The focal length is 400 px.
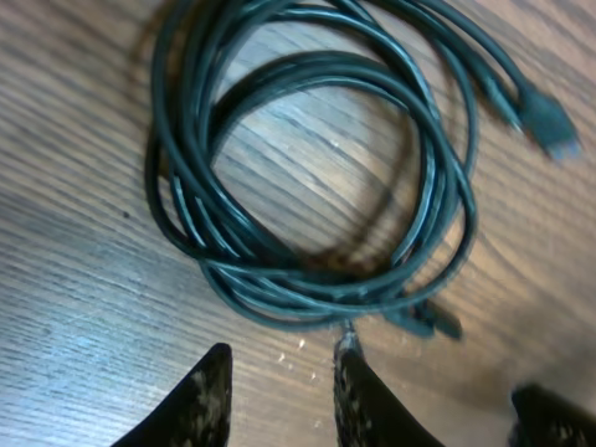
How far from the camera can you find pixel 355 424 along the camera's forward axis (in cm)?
7.2

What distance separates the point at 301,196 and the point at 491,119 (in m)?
0.093

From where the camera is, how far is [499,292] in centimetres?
21.1

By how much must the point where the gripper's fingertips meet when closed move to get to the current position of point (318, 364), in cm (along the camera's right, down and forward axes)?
(1.2, 3.1, 9.2)

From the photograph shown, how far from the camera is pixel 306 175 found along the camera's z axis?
0.519ft

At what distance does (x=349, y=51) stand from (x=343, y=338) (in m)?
0.123

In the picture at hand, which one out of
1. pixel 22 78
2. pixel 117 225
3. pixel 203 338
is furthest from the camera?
pixel 203 338

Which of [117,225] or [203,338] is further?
[203,338]

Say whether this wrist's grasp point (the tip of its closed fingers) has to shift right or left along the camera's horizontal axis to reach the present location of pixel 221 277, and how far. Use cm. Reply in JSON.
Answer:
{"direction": "left", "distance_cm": 2.7}

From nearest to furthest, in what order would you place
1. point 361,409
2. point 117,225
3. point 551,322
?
point 361,409
point 117,225
point 551,322

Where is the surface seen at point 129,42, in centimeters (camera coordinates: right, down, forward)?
(-5.3, -5.7, 12.6)

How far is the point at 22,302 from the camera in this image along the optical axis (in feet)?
0.452

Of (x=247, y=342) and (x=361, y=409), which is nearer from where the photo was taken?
(x=361, y=409)

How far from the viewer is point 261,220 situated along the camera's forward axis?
15.8cm

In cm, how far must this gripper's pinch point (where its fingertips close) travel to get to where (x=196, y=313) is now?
7.5

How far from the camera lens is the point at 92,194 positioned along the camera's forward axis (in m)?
0.135

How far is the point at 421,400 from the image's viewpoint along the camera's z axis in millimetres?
216

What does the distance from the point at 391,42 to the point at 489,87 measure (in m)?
0.052

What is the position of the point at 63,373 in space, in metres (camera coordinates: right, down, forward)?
(-0.089, 0.057, 0.150)

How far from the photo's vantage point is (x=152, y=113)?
13.4 cm

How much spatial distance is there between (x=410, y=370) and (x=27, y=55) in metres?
0.207

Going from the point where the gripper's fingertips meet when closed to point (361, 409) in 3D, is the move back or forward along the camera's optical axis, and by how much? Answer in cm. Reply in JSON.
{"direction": "back", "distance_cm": 2.8}

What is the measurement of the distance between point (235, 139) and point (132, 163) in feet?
0.120

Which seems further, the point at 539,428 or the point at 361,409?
the point at 539,428

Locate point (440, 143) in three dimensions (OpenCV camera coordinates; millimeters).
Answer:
(58, -33, 165)

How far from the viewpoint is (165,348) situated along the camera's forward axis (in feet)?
0.526

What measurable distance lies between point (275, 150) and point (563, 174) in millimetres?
149
